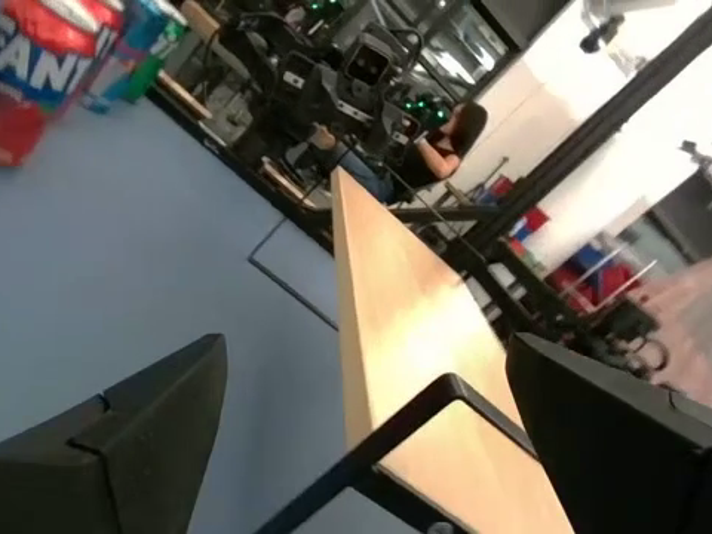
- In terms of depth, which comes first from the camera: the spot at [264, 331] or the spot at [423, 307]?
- The spot at [423, 307]
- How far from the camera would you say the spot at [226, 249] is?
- 537 millimetres
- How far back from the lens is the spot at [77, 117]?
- 490 millimetres
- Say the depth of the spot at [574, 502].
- 85 millimetres
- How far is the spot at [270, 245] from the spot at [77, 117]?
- 271 millimetres
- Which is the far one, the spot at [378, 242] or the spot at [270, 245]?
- The spot at [270, 245]
